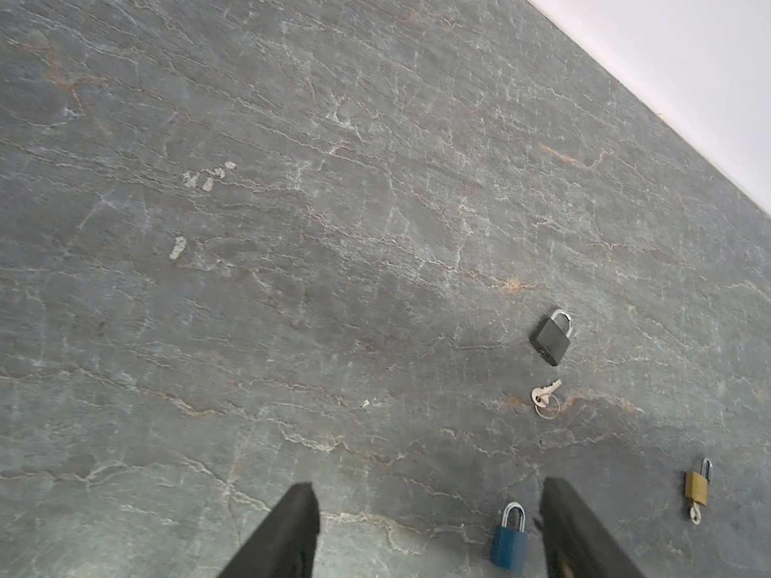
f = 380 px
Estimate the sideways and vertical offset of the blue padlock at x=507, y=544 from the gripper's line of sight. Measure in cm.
You'd go 6.6 centimetres to the right and 20.1 centimetres down.
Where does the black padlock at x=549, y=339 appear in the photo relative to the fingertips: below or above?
In the photo, the black padlock at x=549, y=339 is above the fingertips.
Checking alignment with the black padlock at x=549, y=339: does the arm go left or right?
Right, no doubt.
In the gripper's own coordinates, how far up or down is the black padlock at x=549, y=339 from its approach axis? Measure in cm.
The TCP, moving up or down in the tool frame to center on the black padlock at x=549, y=339, needs to go 10.9 centimetres down.
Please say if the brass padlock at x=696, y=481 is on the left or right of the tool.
Right.
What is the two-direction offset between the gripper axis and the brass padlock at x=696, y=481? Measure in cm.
The alignment correction needed for the brass padlock at x=696, y=481 in the end effector's frame is 27.9 centimetres to the right and 24.7 centimetres down.
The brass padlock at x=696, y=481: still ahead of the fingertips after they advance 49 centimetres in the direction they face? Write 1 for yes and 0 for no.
0
